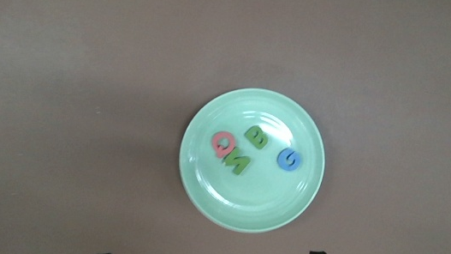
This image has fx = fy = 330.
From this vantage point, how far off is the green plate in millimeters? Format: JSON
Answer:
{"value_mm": 470}
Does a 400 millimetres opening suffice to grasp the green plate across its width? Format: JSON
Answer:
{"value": true}
